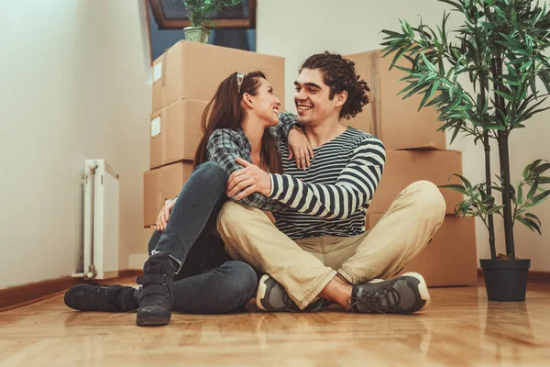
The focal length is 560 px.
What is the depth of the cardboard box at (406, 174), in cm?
238.5
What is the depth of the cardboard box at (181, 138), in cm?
211.7
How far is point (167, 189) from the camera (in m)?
2.240
